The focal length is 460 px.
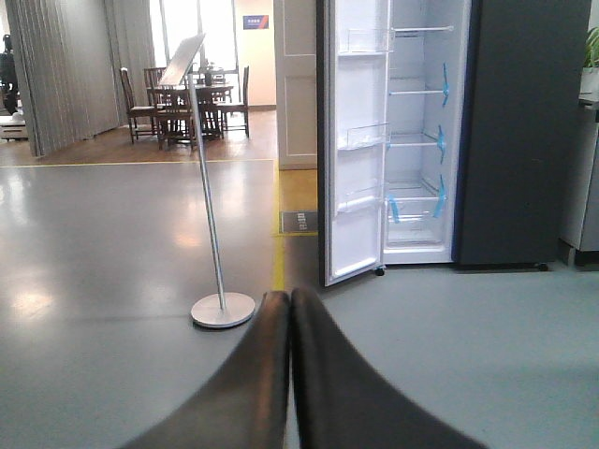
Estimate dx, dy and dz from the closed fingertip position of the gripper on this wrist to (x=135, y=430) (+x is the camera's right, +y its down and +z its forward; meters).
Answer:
(-0.444, 0.624, 1.231)

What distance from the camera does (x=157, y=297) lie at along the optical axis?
6.984ft

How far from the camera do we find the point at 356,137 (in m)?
1.93

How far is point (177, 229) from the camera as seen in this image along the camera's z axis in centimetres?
303.7

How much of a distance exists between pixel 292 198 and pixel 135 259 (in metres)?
1.41

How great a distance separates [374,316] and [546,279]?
0.88 m

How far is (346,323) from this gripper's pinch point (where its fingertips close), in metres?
1.81

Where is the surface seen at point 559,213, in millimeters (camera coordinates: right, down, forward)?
(1263, 41, 2183)

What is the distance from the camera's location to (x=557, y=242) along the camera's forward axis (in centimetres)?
222.9

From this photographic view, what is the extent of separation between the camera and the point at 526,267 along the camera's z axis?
227.7cm

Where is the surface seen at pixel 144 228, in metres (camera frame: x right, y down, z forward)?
(-0.957, 0.158, 3.086)

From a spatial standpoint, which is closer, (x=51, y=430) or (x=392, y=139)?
(x=51, y=430)

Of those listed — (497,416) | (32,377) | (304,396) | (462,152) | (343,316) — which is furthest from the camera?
(462,152)

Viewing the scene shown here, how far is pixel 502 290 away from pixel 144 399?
153.6cm

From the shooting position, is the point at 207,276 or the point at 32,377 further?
the point at 207,276

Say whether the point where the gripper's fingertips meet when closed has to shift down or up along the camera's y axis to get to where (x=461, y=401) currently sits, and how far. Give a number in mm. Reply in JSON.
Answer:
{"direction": "down", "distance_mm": 566}

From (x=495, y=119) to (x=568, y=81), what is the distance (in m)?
0.33

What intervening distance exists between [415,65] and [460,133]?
22.72 inches

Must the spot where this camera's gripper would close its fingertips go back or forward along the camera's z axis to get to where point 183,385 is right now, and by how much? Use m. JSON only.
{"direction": "forward", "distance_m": 1.409}

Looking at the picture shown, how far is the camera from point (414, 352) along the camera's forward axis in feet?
5.43

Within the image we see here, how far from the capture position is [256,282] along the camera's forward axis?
2.23 m

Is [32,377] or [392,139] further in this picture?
[392,139]

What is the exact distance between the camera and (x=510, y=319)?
183.8 centimetres

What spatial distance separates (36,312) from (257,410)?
2.32 meters

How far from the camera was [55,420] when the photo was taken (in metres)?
1.41

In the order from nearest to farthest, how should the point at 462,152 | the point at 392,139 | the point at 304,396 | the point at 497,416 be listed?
the point at 304,396, the point at 497,416, the point at 462,152, the point at 392,139

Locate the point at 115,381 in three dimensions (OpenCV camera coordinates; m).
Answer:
(-0.583, 0.595, 1.575)
